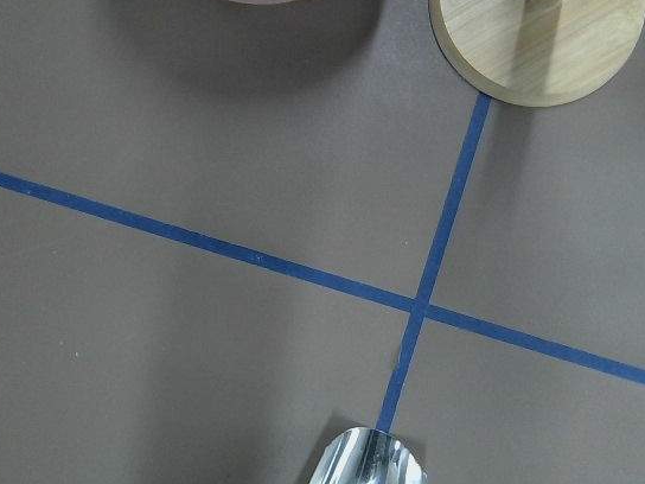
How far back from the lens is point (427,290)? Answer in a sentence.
The depth is 38.4cm.
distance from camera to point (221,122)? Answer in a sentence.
I'd say 39.1cm.
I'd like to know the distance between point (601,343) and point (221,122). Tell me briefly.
Approximately 30.9cm.
